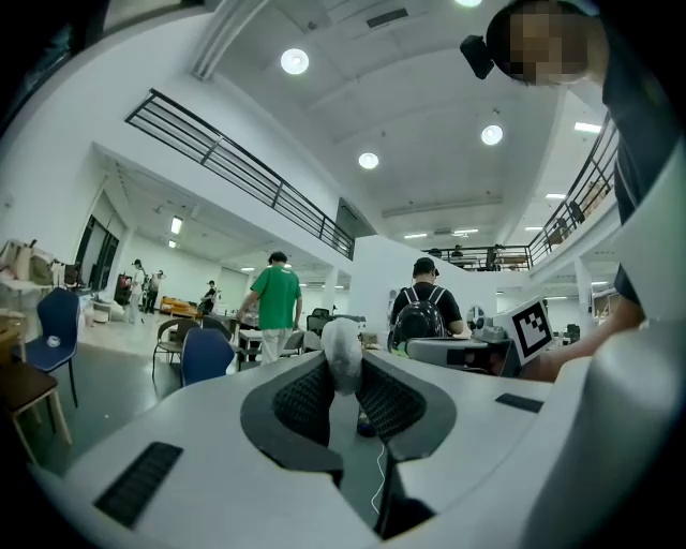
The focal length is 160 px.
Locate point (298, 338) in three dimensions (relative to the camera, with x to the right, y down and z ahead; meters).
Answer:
(-0.646, 0.974, 2.183)

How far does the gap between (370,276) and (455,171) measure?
482.5 cm

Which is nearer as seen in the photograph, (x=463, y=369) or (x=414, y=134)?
(x=463, y=369)

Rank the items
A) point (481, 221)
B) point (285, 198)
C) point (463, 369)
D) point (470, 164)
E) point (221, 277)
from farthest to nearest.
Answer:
point (481, 221) > point (221, 277) > point (470, 164) > point (285, 198) > point (463, 369)

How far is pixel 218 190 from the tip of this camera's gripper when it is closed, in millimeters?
3148

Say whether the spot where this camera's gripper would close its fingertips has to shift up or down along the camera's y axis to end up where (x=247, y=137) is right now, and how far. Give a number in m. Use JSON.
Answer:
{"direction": "up", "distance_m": 2.857}

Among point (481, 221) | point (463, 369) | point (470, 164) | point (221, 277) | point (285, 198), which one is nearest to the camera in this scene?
point (463, 369)

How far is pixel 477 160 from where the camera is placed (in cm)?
380.6

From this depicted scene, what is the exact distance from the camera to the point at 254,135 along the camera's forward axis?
105.11 inches

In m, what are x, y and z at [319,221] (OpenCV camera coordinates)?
(-0.675, -1.410, 4.501)

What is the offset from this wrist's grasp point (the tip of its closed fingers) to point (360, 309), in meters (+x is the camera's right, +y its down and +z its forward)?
(0.499, 1.097, 4.596)

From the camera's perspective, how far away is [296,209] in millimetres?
3828

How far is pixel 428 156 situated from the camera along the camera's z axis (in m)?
4.255

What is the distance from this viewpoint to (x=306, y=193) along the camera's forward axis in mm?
4076

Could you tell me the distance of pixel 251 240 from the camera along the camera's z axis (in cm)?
398.2

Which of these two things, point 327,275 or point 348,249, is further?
point 348,249

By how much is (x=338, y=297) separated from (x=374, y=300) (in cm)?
358.0

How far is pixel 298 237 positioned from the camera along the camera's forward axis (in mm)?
3617

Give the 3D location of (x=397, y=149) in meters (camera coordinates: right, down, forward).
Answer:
(1.692, -3.833, 4.292)

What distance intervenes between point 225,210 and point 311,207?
2.394m

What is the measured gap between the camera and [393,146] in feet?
13.785

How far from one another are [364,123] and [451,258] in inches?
219.43

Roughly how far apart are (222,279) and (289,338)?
5570 millimetres

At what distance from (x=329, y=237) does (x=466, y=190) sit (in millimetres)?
5734

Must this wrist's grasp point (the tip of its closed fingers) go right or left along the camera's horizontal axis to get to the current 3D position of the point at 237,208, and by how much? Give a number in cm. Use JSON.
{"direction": "left", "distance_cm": 183.8}

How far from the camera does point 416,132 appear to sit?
362.0 cm

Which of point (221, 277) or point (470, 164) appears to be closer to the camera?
point (470, 164)
